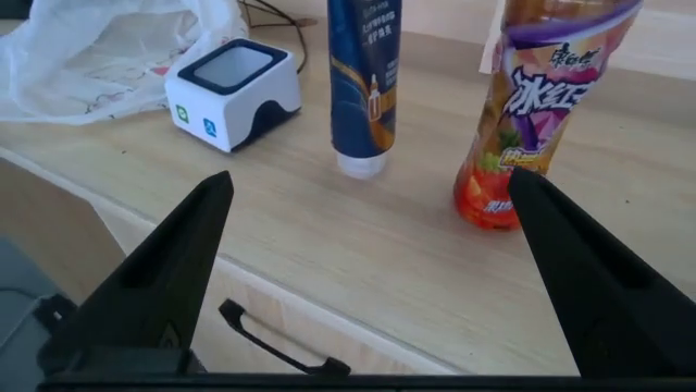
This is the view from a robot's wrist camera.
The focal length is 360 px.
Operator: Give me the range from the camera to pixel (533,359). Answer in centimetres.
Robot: Close to 21.2 centimetres.
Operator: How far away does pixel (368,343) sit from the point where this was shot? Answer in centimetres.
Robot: Maybe 23.2 centimetres.
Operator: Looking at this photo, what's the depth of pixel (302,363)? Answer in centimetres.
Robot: Somewhere near 31.0 centimetres.
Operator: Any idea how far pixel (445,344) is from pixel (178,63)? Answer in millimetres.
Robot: Approximately 437 millimetres.
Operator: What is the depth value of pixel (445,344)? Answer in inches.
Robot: About 8.6 inches.
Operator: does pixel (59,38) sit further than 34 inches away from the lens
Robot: no
